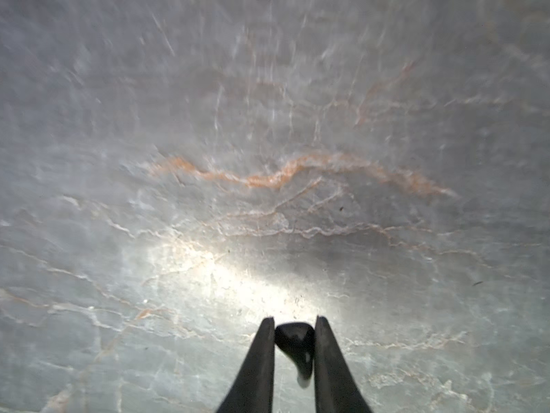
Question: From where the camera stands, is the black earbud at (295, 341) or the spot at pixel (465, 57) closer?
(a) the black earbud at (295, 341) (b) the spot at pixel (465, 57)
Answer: (a) the black earbud at (295, 341)

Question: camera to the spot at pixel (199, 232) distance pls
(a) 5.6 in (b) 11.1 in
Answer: (a) 5.6 in

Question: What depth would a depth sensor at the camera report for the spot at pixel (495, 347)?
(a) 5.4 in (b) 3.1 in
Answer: (a) 5.4 in

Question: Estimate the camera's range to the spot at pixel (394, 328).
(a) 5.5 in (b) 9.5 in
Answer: (a) 5.5 in

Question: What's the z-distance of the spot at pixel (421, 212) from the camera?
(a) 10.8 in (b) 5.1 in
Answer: (b) 5.1 in

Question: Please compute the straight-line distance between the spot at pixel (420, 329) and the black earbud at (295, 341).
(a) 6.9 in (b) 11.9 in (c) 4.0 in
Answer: (c) 4.0 in

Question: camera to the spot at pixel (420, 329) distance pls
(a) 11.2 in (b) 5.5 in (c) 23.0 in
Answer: (b) 5.5 in

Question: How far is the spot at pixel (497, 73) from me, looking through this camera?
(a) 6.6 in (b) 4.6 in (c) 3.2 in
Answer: (b) 4.6 in

